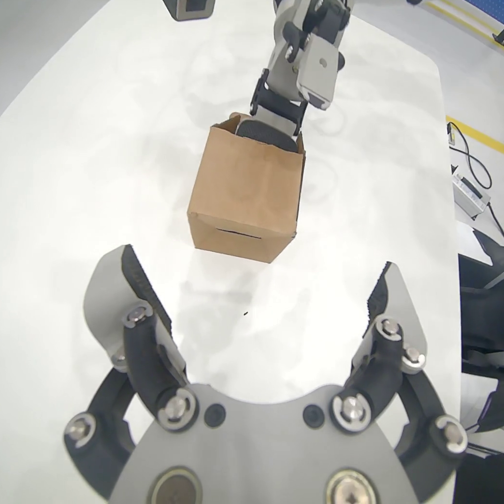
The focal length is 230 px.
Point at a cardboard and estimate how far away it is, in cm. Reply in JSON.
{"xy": [243, 207], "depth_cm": 16.9}
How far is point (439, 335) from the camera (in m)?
0.273
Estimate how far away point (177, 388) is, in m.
0.066
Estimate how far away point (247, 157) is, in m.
0.182
